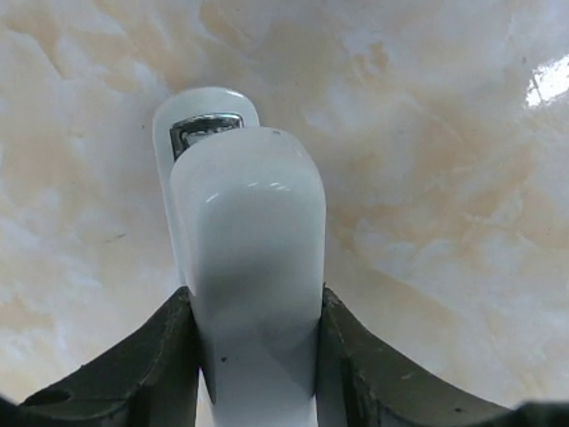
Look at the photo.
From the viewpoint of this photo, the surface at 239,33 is 144 millimetres away.
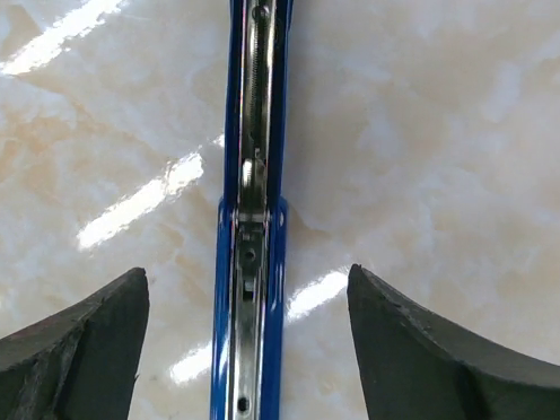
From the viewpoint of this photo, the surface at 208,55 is 197 millimetres away.
